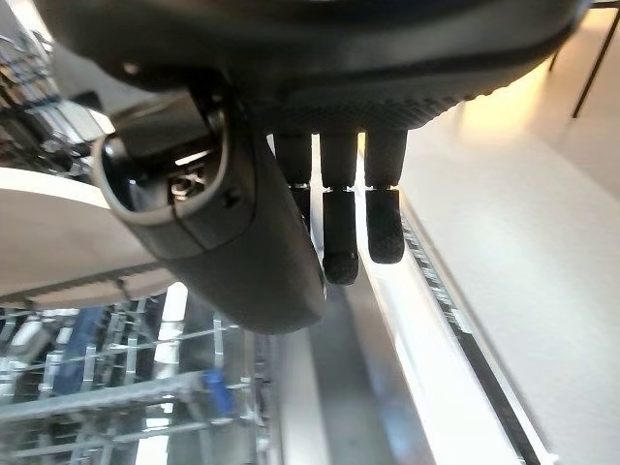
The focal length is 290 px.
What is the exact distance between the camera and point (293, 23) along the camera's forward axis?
40mm

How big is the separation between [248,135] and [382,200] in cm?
9.2

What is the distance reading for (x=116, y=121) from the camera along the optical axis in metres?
0.049

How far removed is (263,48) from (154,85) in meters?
0.019

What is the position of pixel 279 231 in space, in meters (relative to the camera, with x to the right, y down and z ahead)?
(-0.007, -0.002, 0.065)

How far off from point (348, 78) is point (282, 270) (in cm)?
4.3

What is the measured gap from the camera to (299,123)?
2.98 inches

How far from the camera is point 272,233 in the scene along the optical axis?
0.209 ft

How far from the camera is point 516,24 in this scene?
43 mm

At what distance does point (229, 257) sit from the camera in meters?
0.062

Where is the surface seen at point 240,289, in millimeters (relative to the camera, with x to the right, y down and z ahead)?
(-17, 11, 70)

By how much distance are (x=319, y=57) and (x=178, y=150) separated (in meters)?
0.028

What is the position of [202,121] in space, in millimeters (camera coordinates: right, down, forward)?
(-18, -20, 49)

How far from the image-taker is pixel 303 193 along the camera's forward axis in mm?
138

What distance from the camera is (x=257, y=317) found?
8.3 cm

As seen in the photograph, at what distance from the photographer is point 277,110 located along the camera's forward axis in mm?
65

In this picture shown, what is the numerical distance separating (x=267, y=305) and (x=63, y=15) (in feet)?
0.216

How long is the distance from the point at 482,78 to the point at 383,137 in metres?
0.063
